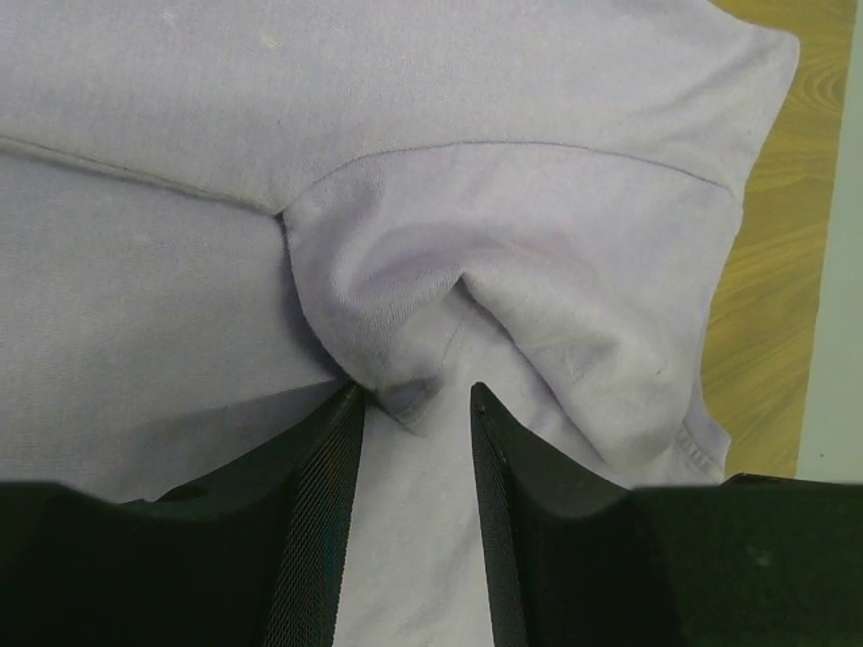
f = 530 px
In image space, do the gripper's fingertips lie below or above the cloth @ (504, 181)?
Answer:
In the picture, the gripper's fingertips are below the cloth @ (504, 181).
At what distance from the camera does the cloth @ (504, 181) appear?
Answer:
I'd say 165 mm.
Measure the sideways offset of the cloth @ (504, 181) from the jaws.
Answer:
It comes to 28 mm to the right.
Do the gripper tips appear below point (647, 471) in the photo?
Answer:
No.
